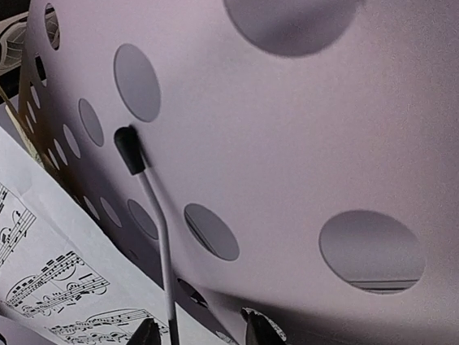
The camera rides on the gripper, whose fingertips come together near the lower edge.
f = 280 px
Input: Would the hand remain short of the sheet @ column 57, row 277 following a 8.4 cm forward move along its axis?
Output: No
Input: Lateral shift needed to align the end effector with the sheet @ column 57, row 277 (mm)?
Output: 79 mm to the left
